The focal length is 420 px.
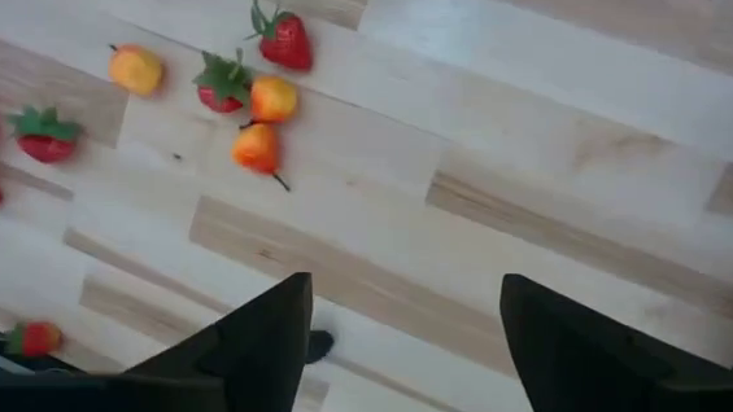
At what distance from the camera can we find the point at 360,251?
0.955 feet

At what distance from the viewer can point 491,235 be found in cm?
27.5

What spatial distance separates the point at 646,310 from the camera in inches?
10.40

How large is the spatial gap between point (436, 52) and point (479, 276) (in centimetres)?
14.8

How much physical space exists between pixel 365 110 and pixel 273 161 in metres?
0.069

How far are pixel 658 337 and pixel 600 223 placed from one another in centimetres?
8.4

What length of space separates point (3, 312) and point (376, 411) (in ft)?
1.053

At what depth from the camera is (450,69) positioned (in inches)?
10.55

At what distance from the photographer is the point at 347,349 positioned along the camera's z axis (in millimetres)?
301

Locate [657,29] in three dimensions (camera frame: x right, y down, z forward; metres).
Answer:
(0.170, -0.103, 0.246)

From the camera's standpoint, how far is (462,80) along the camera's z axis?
0.267 metres

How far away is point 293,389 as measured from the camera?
0.299 feet

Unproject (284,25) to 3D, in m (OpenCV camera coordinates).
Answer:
(-0.049, -0.108, 0.253)

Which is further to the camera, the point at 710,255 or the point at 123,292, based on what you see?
the point at 123,292

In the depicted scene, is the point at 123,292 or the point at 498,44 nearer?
the point at 498,44

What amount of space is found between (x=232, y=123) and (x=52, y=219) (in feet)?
0.564

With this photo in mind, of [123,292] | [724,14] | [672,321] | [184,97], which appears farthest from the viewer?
[123,292]

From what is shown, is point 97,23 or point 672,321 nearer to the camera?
point 672,321

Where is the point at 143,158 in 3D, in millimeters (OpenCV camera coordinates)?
(-164, -35, 311)

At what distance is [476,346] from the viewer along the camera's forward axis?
0.285 meters

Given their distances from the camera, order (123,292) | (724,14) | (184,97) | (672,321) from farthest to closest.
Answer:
(123,292) > (184,97) > (672,321) > (724,14)

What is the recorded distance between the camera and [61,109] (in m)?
0.318

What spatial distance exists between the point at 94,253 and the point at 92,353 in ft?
0.276
